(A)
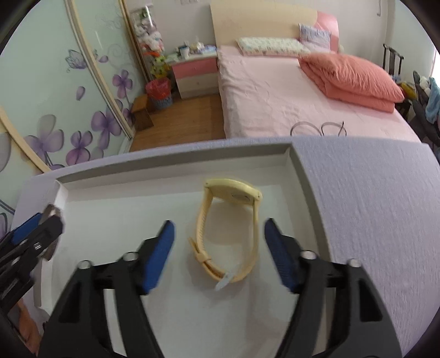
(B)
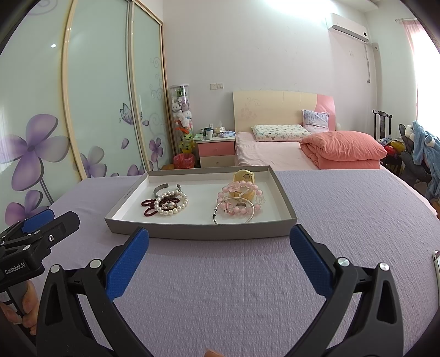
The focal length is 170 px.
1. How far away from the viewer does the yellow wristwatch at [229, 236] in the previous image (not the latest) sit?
~14.2 centimetres.
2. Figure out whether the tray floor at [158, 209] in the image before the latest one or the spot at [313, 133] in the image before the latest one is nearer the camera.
The tray floor at [158, 209] in the image before the latest one.
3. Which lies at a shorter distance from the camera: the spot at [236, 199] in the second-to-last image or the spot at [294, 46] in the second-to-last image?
The spot at [236, 199] in the second-to-last image.
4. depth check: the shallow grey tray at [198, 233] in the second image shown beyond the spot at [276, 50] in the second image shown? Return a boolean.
False
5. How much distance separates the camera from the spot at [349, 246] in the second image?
~19.3 centimetres.
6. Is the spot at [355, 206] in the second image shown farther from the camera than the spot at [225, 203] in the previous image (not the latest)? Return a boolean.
True
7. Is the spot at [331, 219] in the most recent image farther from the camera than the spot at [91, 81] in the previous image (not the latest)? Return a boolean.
False
